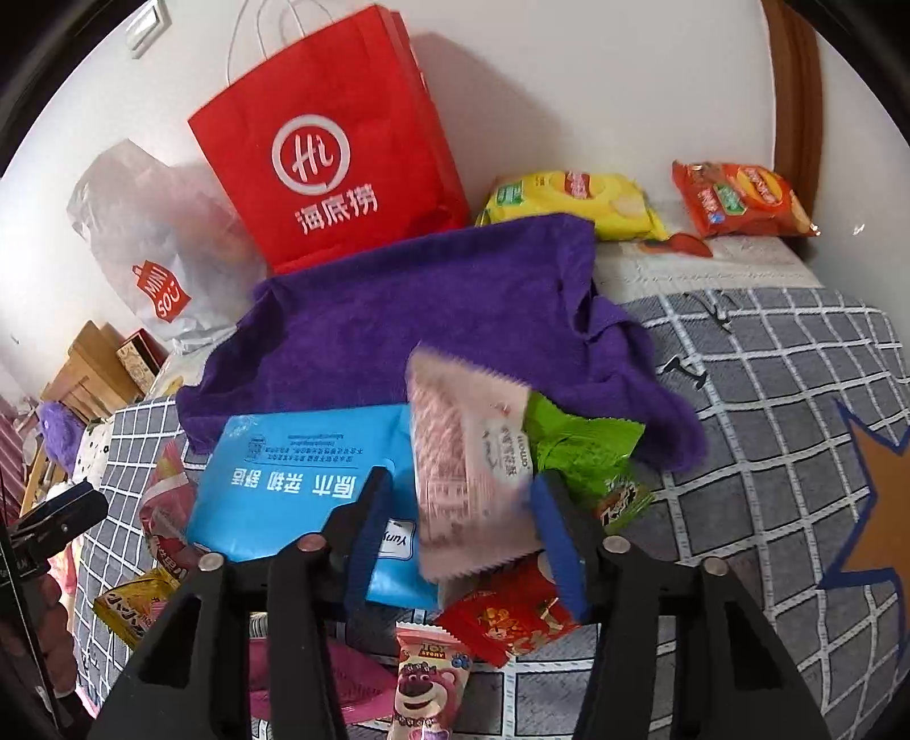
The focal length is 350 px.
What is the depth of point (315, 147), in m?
0.246
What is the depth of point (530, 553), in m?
0.112
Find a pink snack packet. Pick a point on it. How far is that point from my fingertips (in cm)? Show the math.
Where the fingertips would meet: at (465, 484), depth ≈ 12.9 cm
Pink snack packet: at (472, 453), depth ≈ 12.2 cm
Forward = object depth - fingertip depth = 12.2 - 12.9 = -0.7 cm
Right of the fingertips ≈ 0.2 cm
Down from the fingertips ≈ -1.3 cm
Straight-line distance = √(forward² + right² + down²) = √((-0.7)² + 0.2² + (-1.3)²) = 1.5 cm
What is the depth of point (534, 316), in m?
0.240
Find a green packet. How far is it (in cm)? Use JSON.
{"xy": [592, 451], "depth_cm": 10.8}
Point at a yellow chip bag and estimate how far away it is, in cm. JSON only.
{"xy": [611, 201], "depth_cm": 28.8}
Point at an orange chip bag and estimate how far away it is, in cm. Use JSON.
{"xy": [728, 198], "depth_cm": 25.9}
